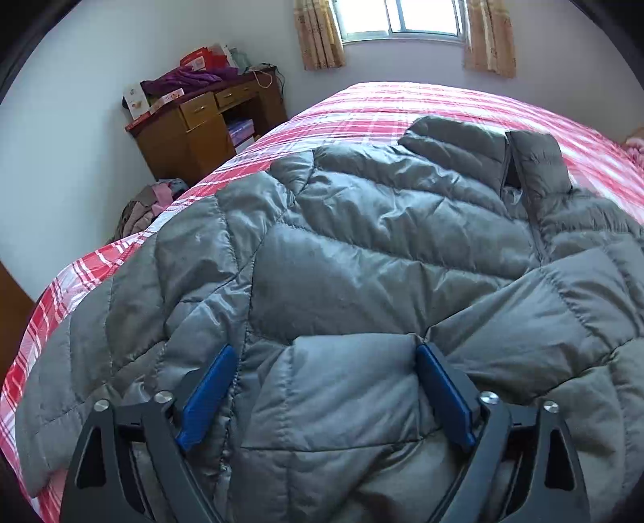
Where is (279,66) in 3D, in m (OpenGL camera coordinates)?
(-0.361, 1.704, -1.470)

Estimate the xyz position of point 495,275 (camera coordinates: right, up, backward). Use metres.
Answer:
(0.096, 0.000, -0.116)

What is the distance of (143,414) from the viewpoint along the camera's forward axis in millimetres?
52

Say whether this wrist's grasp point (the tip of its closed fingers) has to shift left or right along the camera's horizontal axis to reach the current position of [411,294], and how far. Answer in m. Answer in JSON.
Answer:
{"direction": "right", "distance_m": 0.042}

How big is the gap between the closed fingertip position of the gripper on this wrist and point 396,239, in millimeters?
68

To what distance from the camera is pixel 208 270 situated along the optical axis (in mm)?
132

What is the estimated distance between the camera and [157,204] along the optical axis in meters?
1.163

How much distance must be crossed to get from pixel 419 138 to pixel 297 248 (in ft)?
0.557

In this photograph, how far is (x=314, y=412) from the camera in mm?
80

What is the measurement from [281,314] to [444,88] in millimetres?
1087

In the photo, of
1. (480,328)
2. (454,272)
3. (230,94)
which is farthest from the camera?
(230,94)

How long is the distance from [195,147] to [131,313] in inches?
54.20

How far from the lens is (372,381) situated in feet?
0.293

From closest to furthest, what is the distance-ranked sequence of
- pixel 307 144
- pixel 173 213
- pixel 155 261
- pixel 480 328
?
1. pixel 480 328
2. pixel 155 261
3. pixel 173 213
4. pixel 307 144

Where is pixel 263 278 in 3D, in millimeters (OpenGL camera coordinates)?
(-32, -1, -128)

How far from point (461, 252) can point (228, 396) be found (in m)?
0.138

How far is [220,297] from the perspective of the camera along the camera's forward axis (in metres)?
0.122

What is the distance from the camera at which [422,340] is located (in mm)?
105

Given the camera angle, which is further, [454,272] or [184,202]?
[184,202]

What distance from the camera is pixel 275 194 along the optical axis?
169mm

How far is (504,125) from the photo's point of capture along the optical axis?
34.9cm

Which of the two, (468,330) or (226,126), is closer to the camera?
(468,330)

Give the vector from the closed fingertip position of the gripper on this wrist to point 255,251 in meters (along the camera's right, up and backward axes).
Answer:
(-0.040, 0.049, -0.010)

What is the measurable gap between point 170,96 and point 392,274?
143.7cm

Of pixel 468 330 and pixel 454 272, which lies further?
pixel 454 272

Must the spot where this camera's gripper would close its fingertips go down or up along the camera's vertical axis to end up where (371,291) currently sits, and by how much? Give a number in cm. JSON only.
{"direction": "up", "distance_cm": 2.7}
